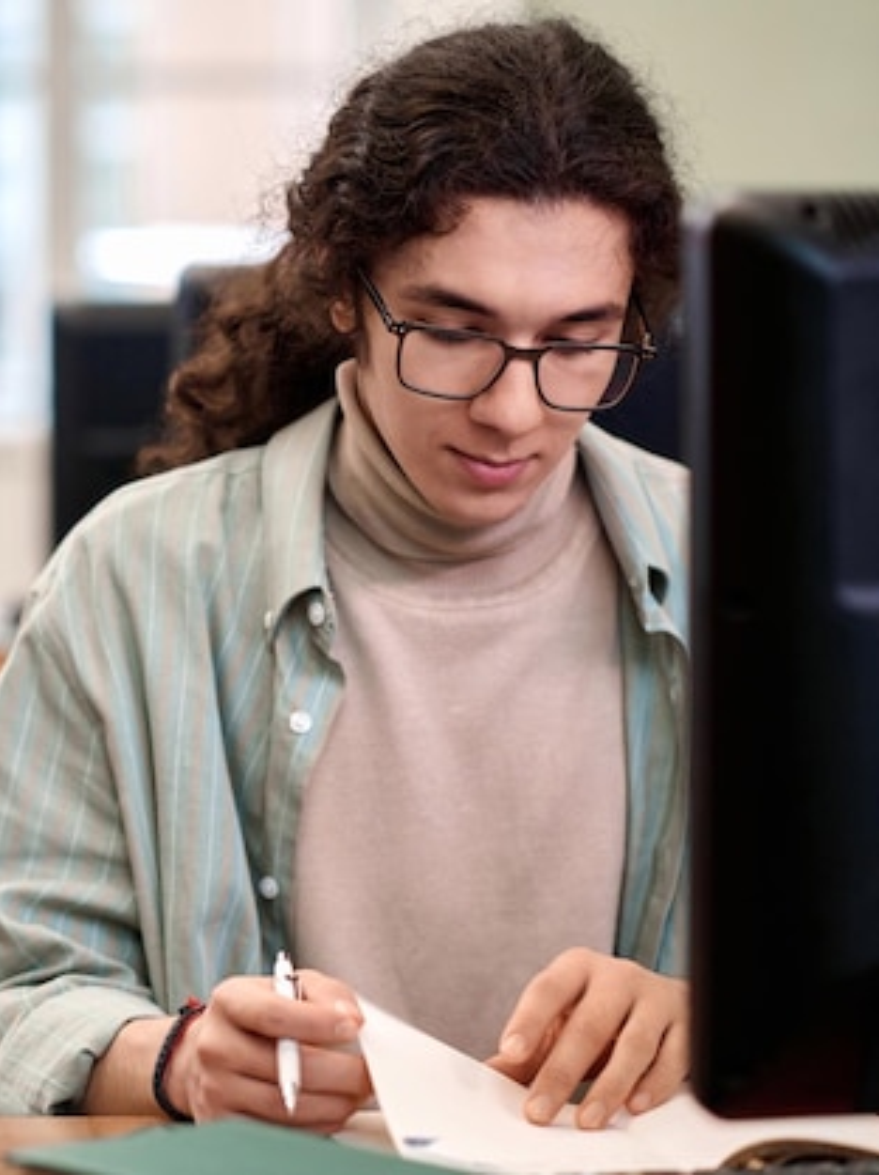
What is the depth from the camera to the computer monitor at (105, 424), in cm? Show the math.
Edges: (58, 305), (58, 543)
Actual span parallel to the image plane ~ 26.5 cm
Apparent span = 543 - 305 = 238 px
Focal length ~ 3760 px
Depth = focal length * actual span / apparent span = 3760 * 26.5 / 238 = 418.7 cm
